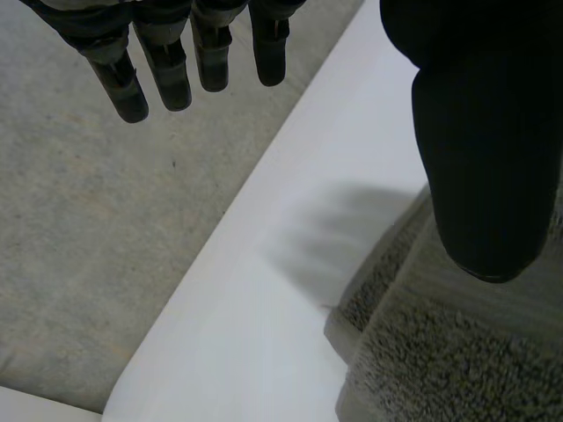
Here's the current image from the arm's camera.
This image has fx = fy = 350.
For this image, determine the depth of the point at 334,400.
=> 18.0 centimeters.
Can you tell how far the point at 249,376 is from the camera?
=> 24.8 centimeters.
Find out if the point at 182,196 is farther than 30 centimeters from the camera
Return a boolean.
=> True
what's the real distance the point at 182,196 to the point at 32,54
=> 24.1 centimeters.
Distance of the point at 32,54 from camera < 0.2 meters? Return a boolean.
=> False
